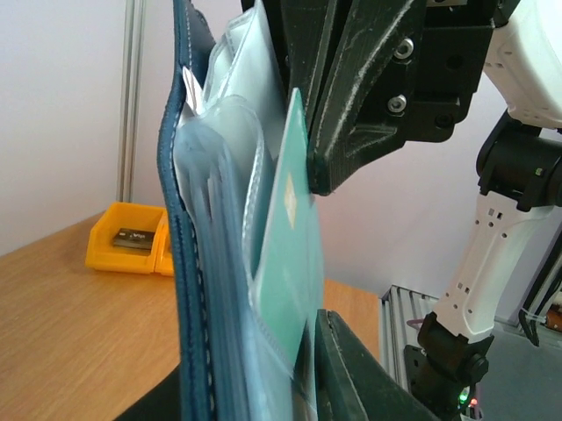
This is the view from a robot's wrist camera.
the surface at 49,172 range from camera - 68.0 cm.
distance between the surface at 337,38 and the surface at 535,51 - 24.9 cm.
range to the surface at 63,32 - 62.3 cm.
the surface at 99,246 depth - 64.9 cm.
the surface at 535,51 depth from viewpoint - 26.7 cm.
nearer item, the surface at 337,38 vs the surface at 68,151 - The surface at 337,38.
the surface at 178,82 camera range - 7.4 cm.
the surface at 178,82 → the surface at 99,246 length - 66.5 cm.
